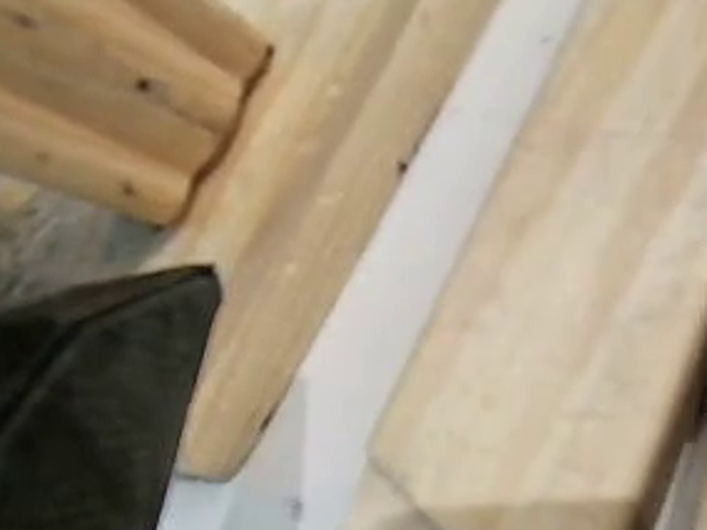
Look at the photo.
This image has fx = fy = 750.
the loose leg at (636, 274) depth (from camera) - 104 mm
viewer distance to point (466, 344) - 114 mm
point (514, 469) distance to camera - 103 mm
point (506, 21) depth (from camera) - 150 mm
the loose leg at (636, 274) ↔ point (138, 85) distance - 86 mm
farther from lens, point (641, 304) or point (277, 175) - Point (277, 175)
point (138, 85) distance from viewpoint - 131 mm
